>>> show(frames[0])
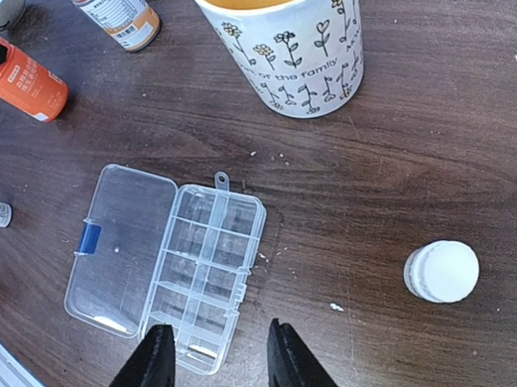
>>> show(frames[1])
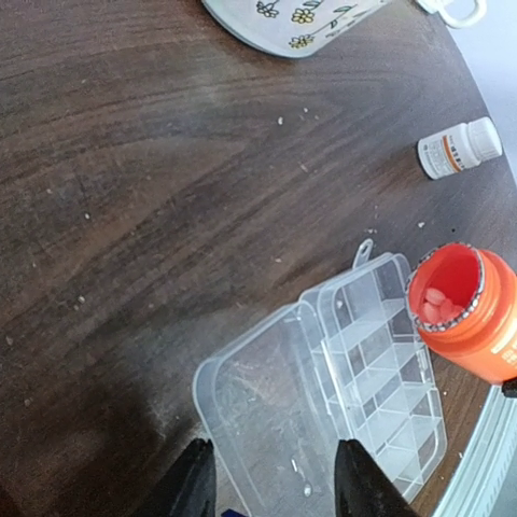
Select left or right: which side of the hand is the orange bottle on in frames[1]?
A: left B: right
B
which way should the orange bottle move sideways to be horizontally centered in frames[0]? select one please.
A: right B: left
A
